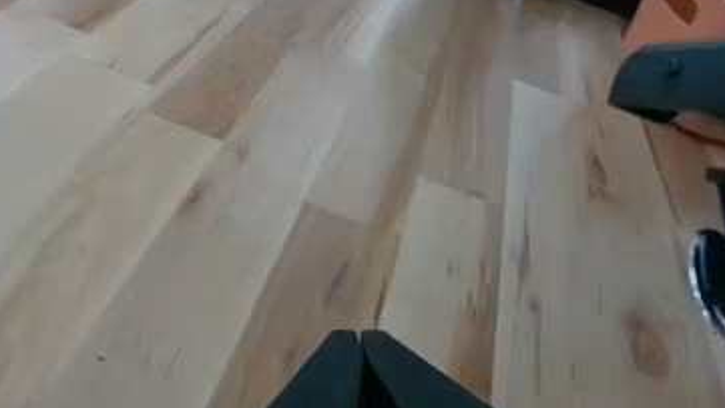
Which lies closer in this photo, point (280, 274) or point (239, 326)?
point (239, 326)

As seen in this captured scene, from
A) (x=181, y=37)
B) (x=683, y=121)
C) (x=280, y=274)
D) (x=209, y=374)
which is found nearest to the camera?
(x=209, y=374)

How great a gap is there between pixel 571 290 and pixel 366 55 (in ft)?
0.612

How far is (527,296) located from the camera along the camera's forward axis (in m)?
0.274

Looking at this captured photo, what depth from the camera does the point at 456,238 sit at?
0.289m

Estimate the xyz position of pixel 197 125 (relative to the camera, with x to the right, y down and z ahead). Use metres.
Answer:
(-0.075, -0.035, 0.292)

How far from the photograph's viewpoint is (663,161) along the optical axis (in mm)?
406

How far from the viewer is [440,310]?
0.826 ft

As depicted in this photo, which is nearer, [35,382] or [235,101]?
[35,382]

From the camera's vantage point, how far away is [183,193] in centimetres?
25.6

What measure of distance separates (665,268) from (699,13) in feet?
0.607

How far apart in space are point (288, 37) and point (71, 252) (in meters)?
0.209

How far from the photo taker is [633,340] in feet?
0.899

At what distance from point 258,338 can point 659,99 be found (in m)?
0.146

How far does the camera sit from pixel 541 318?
0.875 ft

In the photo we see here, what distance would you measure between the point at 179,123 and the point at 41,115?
0.191ft

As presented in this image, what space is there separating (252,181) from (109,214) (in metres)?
0.063

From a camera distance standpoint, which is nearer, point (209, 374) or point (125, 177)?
point (209, 374)

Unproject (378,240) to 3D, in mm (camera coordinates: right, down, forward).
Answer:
(6, 15, 271)

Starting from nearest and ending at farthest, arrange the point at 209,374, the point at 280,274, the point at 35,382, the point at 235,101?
the point at 35,382
the point at 209,374
the point at 280,274
the point at 235,101

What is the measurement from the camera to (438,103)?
1.236ft

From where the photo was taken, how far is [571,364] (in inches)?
9.93

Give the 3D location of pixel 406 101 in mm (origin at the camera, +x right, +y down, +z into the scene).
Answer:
(23, -56, 366)
